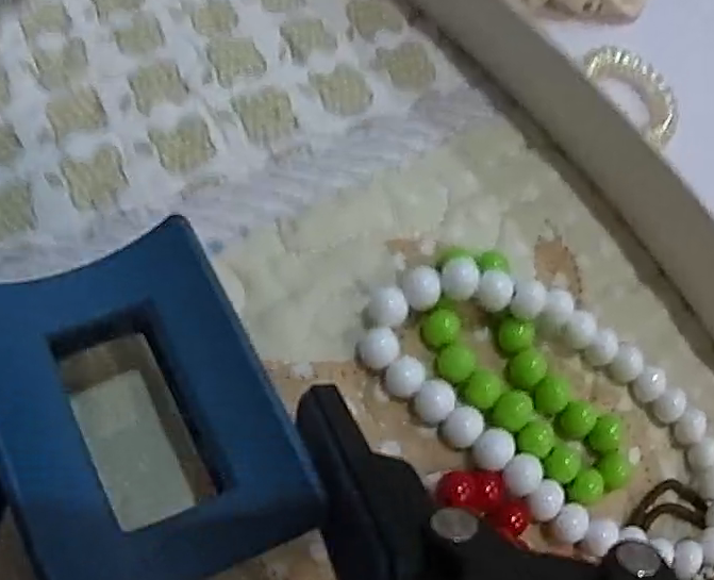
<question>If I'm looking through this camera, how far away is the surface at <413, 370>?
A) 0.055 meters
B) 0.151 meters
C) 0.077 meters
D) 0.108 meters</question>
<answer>B</answer>
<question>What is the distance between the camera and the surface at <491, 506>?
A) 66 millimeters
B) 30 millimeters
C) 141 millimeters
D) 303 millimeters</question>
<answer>C</answer>
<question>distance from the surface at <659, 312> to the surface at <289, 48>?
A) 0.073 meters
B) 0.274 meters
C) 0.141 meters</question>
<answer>C</answer>
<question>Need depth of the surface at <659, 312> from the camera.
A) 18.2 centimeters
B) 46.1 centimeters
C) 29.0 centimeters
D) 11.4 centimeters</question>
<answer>A</answer>
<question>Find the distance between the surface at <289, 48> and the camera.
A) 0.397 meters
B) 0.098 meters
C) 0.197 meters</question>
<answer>C</answer>
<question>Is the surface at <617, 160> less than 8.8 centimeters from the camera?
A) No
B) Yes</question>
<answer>A</answer>
